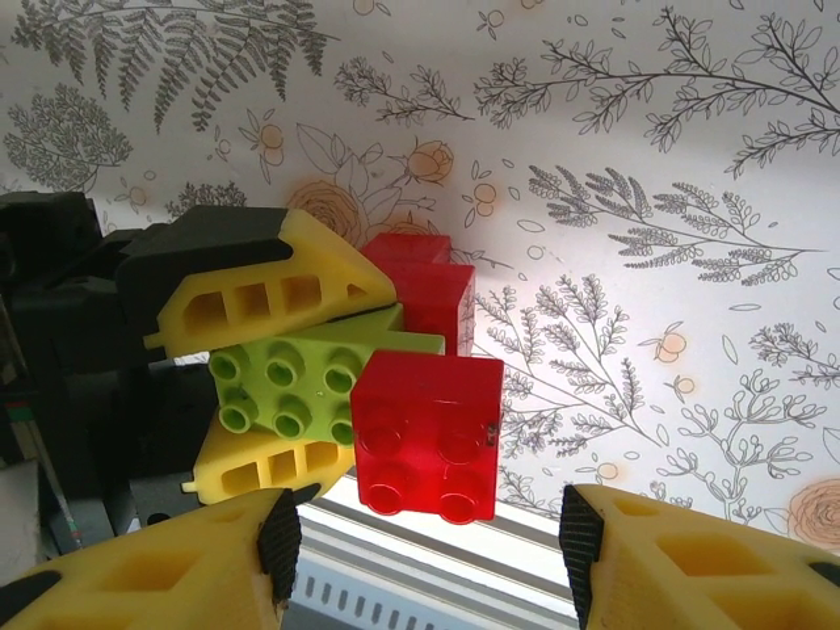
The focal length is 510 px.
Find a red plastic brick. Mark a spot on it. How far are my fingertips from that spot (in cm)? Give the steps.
Where the fingertips would meet: pixel (430, 509), depth ≈ 9.3 cm
Red plastic brick: pixel (427, 410), depth ≈ 10.5 cm
Forward = object depth − fingertip depth = 10.5 − 9.3 = 1.2 cm
Right of the fingertips ≈ -0.1 cm
Down from the fingertips ≈ -1.6 cm
Straight-line distance = √(forward² + right² + down²) = √(1.2² + (-0.1)² + (-1.6)²) = 2.0 cm
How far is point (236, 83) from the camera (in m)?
0.221
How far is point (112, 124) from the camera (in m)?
0.242
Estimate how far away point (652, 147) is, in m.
0.192
